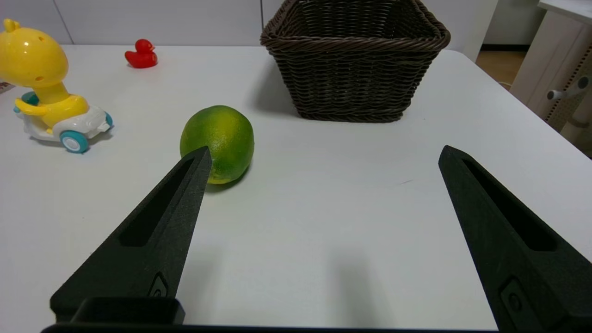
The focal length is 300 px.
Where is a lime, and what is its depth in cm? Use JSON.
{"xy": [218, 144], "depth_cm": 24.6}
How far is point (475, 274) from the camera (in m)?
0.212
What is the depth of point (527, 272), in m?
0.074
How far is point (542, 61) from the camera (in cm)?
121.8
